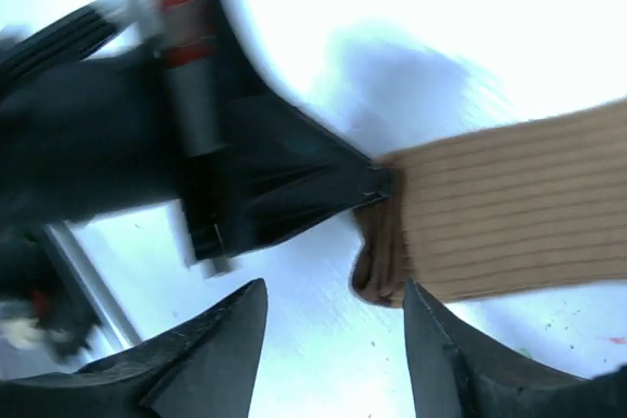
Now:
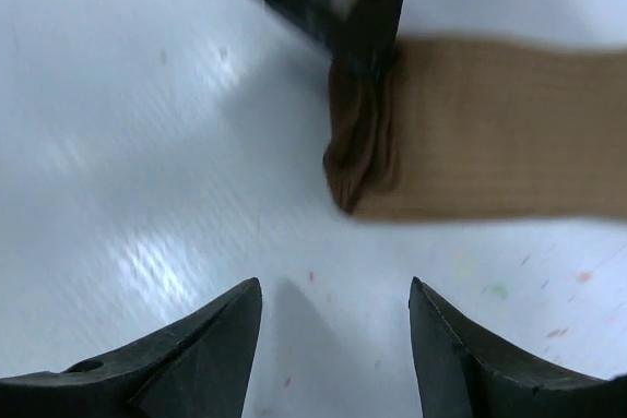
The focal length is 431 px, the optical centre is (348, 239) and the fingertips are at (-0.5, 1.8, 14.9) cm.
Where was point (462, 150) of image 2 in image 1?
[463, 239]
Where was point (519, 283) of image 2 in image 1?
[545, 347]
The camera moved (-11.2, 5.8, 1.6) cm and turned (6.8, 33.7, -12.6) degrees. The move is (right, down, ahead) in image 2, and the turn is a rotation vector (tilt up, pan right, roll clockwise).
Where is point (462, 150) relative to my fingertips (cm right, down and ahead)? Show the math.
Match in image 1: (463, 239)
Lens distortion: small
With the camera's turn undone = (463, 239) rotated by (-6.8, -33.7, 12.6) degrees = (194, 289)
Disparity in x = 194 - 462 = -268 px
Pixels from centre = 194 - 348 = -154 px
Depth = (focal length * move right - pixels from centre * move ahead) / disparity = (431 * (-11.2) - (-154) * 1.6) / (-268) = (-4827.2 - (-246.4)) / (-268) = -4580.8 / (-268) = 17.1 cm
Right of the camera = (x - centre x) * depth / focal length = (462 - 348) * 17.1 / 431 = 4.5 cm
Down from the camera = (y - centre y) * depth / focal length = (150 - 239) * 17.1 / 431 = -3.5 cm
Offset = (right, down, depth) - fingertips = (4.5, -3.5, 17.1) - (-0.5, 1.8, 14.9) = (5.0, -5.3, 2.2) cm
Between the fingers? no
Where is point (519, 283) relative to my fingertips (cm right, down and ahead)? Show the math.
Match in image 1: (545, 347)
Lens distortion: small
With the camera's turn undone = (545, 347) rotated by (-6.8, -33.7, 12.6) degrees = (250, 407)
Disparity in x = 250 - 519 = -269 px
Pixels from centre = 250 - 348 = -98 px
Depth = (focal length * move right - pixels from centre * move ahead) / disparity = (431 * (-11.2) - (-98) * 1.6) / (-269) = (-4827.2 - (-156.8)) / (-269) = -4670.4 / (-269) = 17.4 cm
Right of the camera = (x - centre x) * depth / focal length = (519 - 348) * 17.4 / 431 = 6.9 cm
Down from the camera = (y - centre y) * depth / focal length = (283 - 239) * 17.4 / 431 = 1.8 cm
Offset = (right, down, depth) - fingertips = (6.9, 1.8, 17.4) - (-0.5, 1.8, 14.9) = (7.4, 0.0, 2.5) cm
Between the fingers? no
